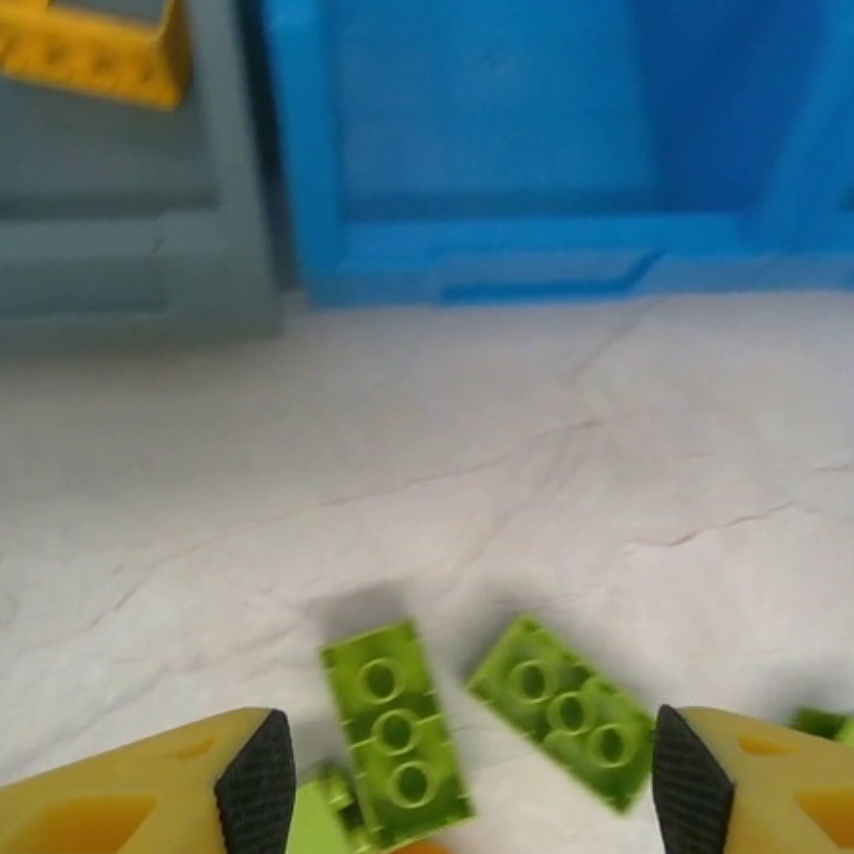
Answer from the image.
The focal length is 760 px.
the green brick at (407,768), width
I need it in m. 0.03 m
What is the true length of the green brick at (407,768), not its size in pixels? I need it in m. 0.06 m
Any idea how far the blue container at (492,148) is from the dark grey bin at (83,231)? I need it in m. 0.16 m
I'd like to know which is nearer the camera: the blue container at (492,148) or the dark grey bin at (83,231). the dark grey bin
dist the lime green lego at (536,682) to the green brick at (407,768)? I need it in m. 0.05 m
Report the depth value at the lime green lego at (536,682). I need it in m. 0.24 m
